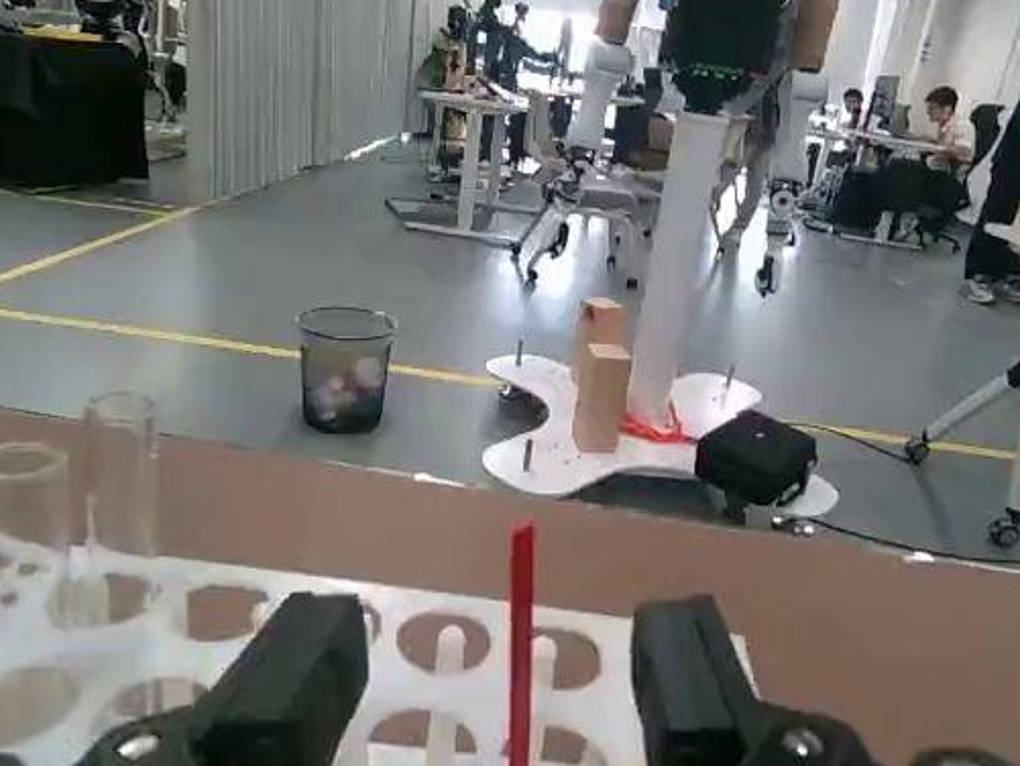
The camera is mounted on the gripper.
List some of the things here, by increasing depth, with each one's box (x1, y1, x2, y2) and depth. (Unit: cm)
1. clear glass test tube: [81, 393, 179, 717], 19.5 cm
2. black bag: [696, 412, 818, 505], 176.4 cm
3. wooden block: [572, 344, 631, 452], 183.1 cm
4. black mesh trash bin: [297, 308, 397, 434], 202.0 cm
5. wooden block: [572, 297, 625, 379], 217.7 cm
6. white desk: [385, 90, 535, 249], 495.4 cm
7. white desk: [820, 128, 943, 253], 632.6 cm
8. black bag: [827, 169, 884, 232], 638.3 cm

